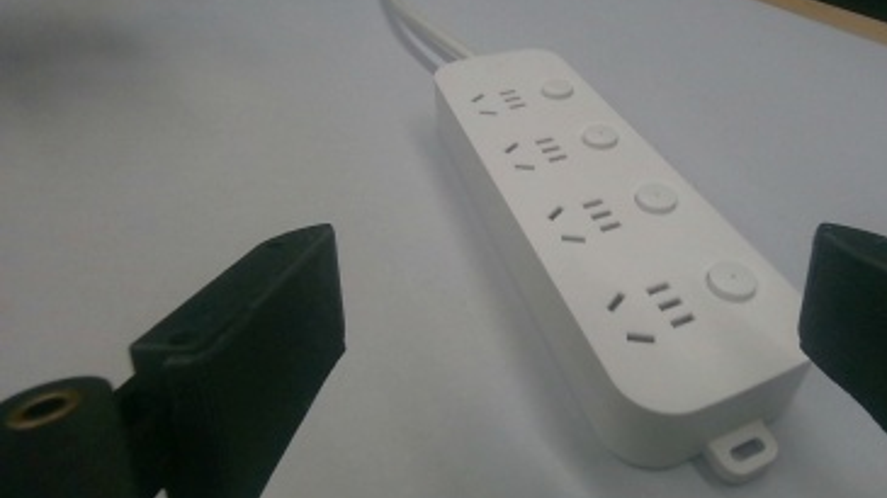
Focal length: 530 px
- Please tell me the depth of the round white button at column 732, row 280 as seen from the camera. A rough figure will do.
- ~16 cm.
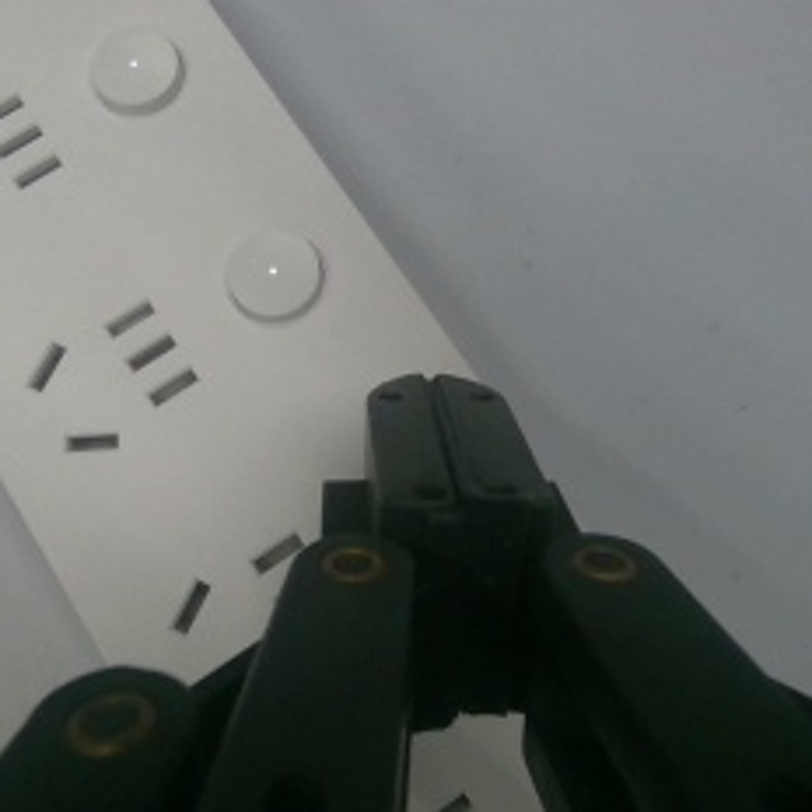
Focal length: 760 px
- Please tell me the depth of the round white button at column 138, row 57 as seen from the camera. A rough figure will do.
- ~12 cm.
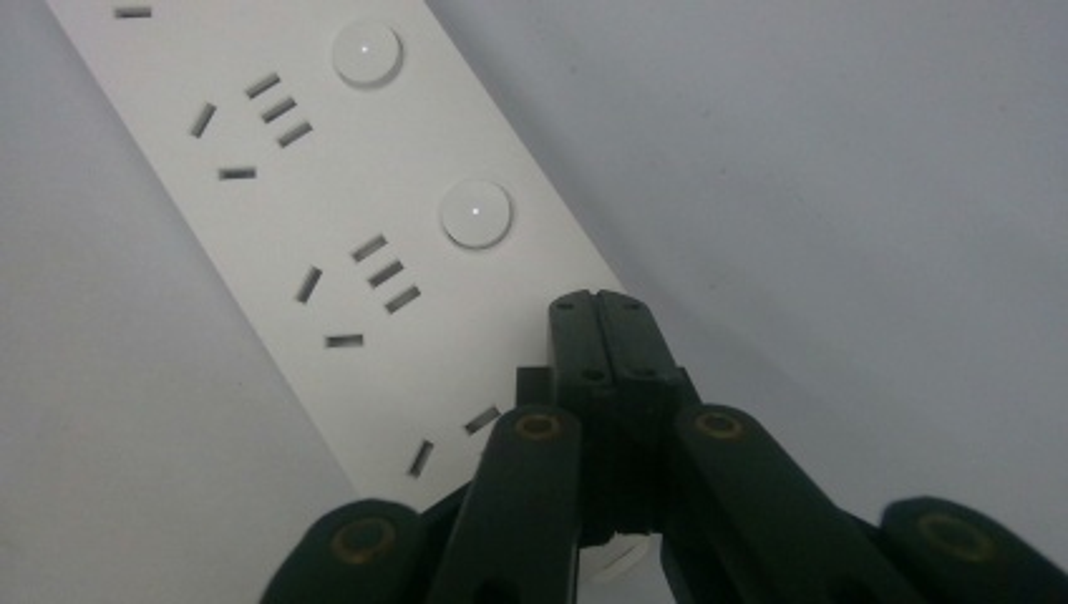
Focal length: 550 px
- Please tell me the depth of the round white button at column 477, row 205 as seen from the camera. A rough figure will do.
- ~11 cm.
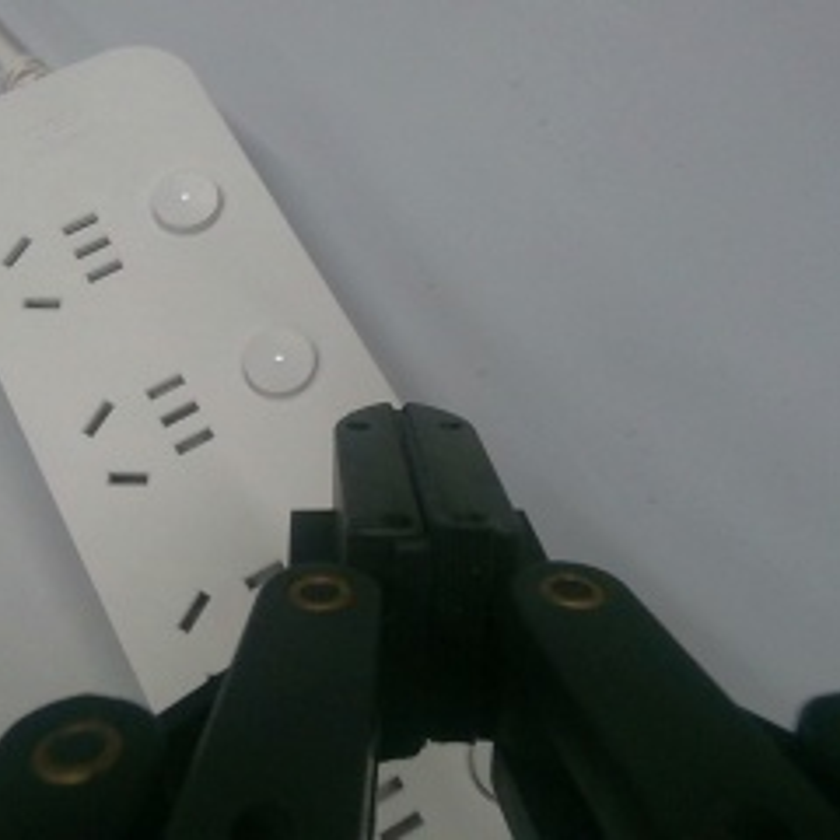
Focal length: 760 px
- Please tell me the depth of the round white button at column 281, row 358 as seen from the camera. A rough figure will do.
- ~15 cm.
